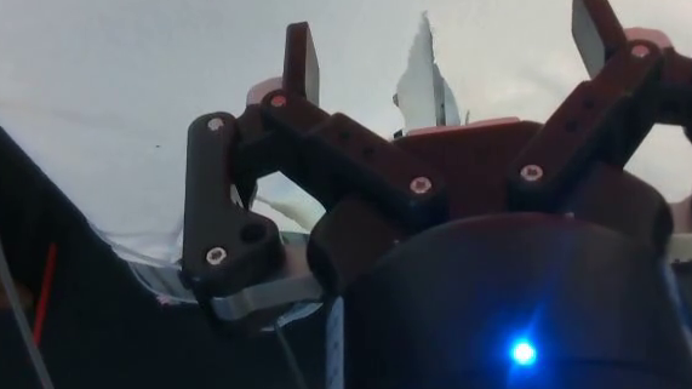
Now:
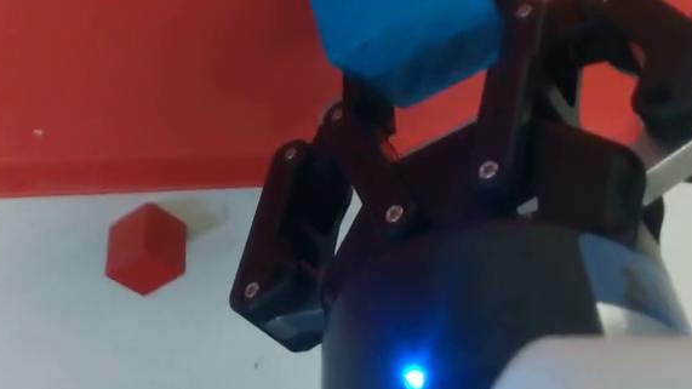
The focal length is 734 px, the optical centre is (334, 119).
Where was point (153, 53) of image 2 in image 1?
out of view
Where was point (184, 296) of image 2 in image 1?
out of view
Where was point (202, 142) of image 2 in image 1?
out of view
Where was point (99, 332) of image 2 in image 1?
out of view
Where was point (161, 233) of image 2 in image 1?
out of view
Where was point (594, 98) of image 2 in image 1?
out of view
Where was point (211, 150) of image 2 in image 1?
out of view
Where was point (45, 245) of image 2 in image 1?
out of view
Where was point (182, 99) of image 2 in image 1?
out of view
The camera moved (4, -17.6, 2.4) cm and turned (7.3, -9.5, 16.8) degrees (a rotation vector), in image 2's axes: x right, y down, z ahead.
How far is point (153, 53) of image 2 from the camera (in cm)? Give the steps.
Same point in image 1: out of view, so can't triangulate
Estimated depth ≈ 30.0 cm
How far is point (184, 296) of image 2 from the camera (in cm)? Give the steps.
Same point in image 1: out of view, so can't triangulate
Estimated depth ≈ 43.7 cm
